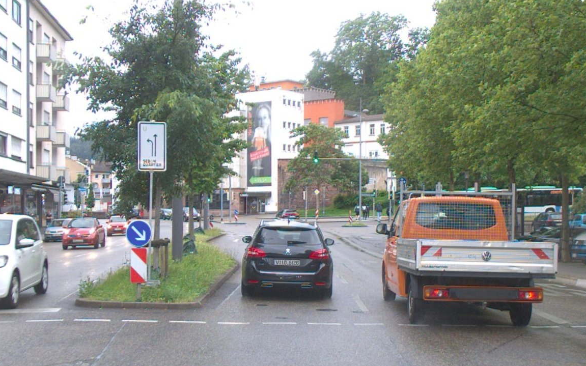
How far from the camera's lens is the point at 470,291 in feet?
37.1

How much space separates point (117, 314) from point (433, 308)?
4.80 metres

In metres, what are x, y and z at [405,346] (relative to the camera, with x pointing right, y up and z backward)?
(1.38, -1.92, -10.03)

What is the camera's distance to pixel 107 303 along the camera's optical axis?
43.7 ft

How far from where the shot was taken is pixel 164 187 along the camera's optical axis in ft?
54.1

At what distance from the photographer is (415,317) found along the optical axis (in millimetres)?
12510

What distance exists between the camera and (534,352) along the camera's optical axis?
10106mm

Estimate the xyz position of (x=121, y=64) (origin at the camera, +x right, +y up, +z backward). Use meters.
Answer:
(-3.30, 2.17, -15.92)

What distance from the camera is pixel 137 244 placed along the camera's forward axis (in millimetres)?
13613

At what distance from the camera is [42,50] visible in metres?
61.2

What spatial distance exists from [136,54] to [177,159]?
2204 mm

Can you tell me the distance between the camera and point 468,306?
12.5 meters

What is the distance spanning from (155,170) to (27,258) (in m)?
2.63

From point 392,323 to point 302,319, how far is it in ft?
4.55

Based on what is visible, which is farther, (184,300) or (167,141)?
(167,141)

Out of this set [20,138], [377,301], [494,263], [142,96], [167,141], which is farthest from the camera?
[20,138]

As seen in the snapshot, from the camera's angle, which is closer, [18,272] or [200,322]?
[200,322]

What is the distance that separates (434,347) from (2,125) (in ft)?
151

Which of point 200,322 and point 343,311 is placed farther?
point 343,311

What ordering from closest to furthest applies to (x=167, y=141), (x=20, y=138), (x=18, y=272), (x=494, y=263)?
1. (x=494, y=263)
2. (x=18, y=272)
3. (x=167, y=141)
4. (x=20, y=138)

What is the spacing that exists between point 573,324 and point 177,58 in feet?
27.9

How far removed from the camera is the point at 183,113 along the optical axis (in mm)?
15232

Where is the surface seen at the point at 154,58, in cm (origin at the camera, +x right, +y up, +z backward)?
(-273, 233, -1625)
